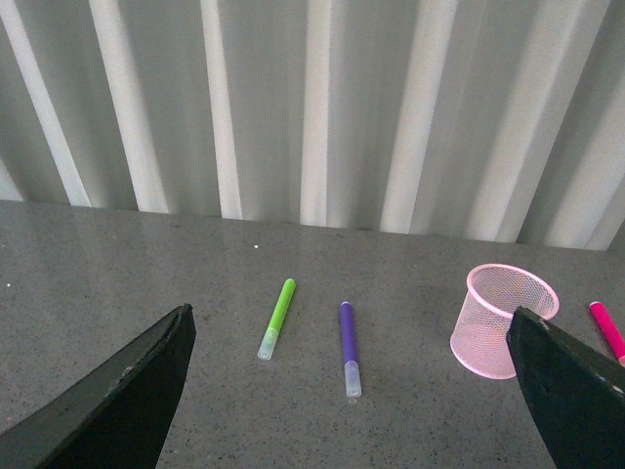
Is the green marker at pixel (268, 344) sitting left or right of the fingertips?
left
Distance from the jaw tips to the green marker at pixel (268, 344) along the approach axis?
24.5 centimetres
